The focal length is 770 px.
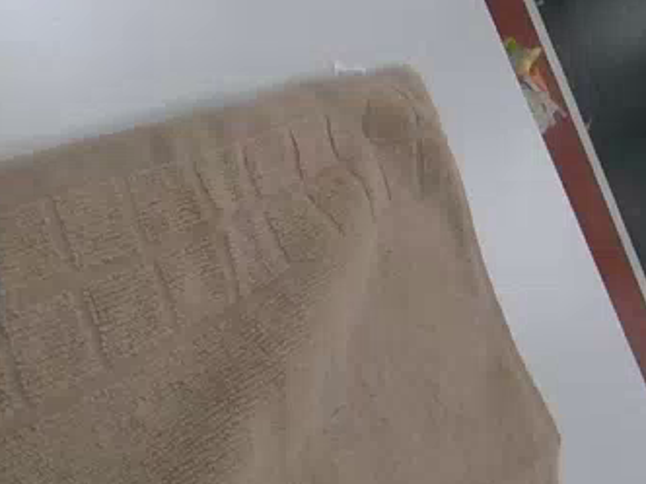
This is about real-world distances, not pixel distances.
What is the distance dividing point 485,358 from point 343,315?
0.111 metres

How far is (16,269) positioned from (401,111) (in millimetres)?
226

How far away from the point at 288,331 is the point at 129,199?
0.083 meters

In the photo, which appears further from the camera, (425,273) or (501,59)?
(501,59)

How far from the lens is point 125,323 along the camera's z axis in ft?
0.782

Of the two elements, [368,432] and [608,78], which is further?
[608,78]

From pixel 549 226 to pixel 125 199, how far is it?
0.334 metres

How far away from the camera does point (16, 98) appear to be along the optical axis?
0.746 ft

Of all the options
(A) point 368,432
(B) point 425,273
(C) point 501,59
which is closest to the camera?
(A) point 368,432

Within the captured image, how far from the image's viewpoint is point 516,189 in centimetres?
48.2

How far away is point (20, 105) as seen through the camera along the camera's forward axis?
0.228m

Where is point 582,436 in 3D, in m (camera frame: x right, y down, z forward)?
(0.154, 0.116, 0.475)

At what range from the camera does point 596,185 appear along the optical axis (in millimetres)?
3052

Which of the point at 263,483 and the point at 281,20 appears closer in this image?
the point at 263,483

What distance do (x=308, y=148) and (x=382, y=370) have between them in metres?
0.100

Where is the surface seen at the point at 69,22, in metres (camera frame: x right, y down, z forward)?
(-0.085, -0.074, 0.248)

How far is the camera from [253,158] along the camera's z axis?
0.299 meters

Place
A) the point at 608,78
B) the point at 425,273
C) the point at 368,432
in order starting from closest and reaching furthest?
the point at 368,432, the point at 425,273, the point at 608,78

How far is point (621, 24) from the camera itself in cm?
386.7

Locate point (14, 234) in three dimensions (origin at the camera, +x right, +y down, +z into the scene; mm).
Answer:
(-90, -2, 216)

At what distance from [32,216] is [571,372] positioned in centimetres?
36.3

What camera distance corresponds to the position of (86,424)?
0.221m

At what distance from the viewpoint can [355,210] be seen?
0.342m
